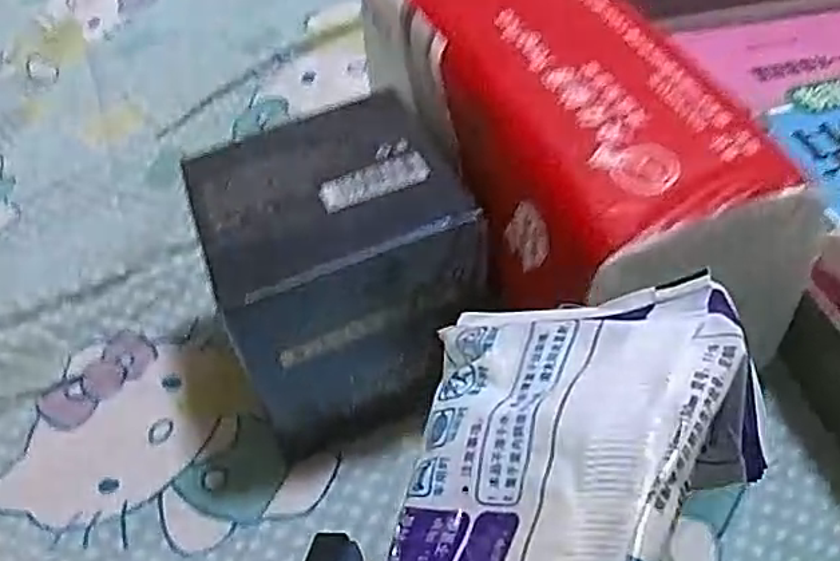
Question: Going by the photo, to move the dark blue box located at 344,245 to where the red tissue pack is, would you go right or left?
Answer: Right

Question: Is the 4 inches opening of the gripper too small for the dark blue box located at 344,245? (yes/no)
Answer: No

